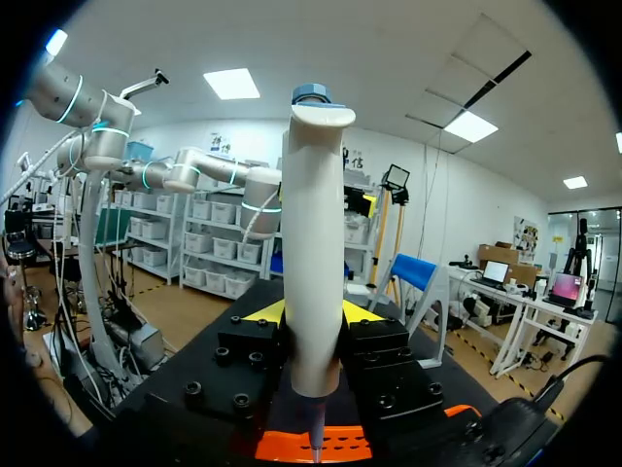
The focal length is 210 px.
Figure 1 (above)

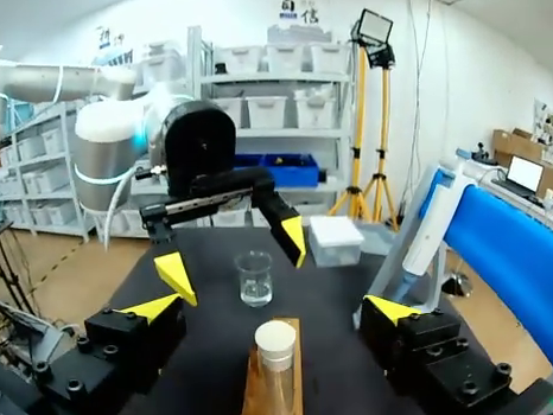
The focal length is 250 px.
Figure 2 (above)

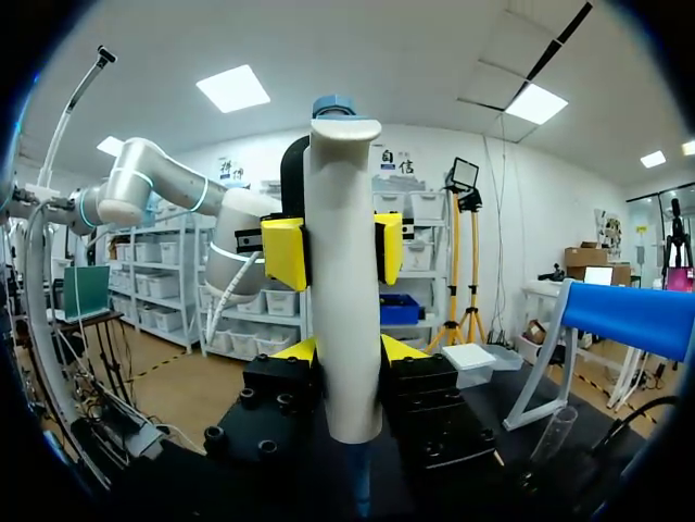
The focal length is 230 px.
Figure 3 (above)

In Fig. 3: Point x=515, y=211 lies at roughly 2.25 m from the camera.
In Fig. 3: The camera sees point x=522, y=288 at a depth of 1.96 m.
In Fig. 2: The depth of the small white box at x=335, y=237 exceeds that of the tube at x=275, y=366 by 0.42 m.
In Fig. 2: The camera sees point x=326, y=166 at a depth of 2.35 m.
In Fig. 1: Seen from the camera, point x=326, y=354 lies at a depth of 0.08 m.
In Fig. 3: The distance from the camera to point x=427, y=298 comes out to 2.28 m.
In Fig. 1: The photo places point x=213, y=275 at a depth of 2.20 m.
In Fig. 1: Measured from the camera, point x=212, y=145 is 2.80 m away.
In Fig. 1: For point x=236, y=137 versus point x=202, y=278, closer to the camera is point x=202, y=278.
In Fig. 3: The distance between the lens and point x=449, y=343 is 1.69 m.
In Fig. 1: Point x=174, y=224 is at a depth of 2.31 m.
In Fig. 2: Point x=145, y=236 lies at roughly 2.06 m from the camera.
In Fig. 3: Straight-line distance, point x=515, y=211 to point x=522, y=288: 0.95 m.
